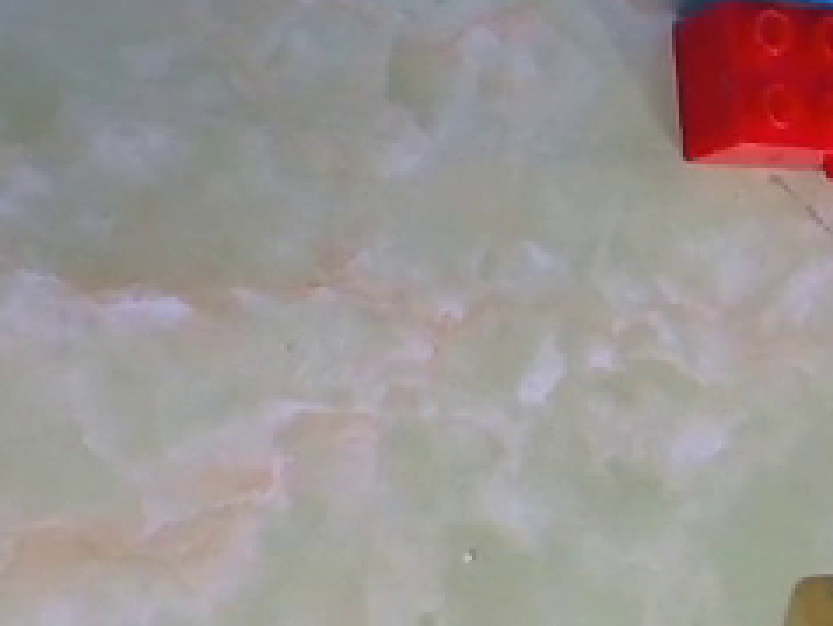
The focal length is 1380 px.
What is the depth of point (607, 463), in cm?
28.0
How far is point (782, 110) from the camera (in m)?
0.285
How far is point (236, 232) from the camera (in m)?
0.267
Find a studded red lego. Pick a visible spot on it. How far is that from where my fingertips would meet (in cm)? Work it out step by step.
Where the fingertips would meet: pixel (257, 558), depth ≈ 9.5 cm
Studded red lego: pixel (768, 75), depth ≈ 28.9 cm
Forward = object depth - fingertip depth = 28.9 - 9.5 = 19.4 cm
Right of the fingertips ≈ 11.0 cm
Down from the fingertips ≈ -4.1 cm
Distance = √(forward² + right² + down²) = √(19.4² + 11.0² + (-4.1)²) = 22.7 cm
